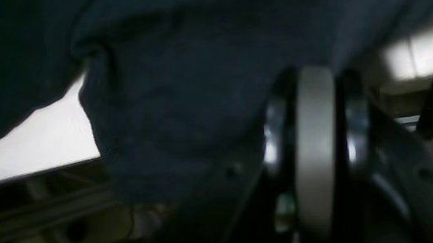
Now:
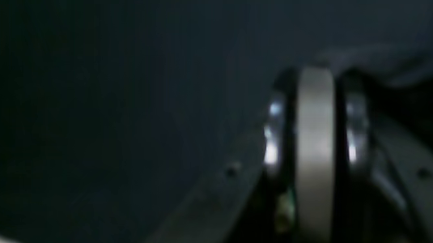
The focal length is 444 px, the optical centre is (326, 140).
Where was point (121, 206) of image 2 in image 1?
out of view
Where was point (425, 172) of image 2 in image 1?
on the gripper
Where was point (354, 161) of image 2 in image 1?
on the gripper
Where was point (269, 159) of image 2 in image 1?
on the gripper
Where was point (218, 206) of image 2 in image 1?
on the gripper
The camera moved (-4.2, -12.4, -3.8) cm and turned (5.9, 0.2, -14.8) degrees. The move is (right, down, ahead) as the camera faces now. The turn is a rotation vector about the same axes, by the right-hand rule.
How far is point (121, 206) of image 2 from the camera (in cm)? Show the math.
In image 1: out of view, so can't triangulate
Depth by eye ~ 30.1 cm
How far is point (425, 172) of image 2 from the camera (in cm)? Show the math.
In image 1: it moves with the camera, so can't triangulate
Depth by eye ~ 8.3 cm
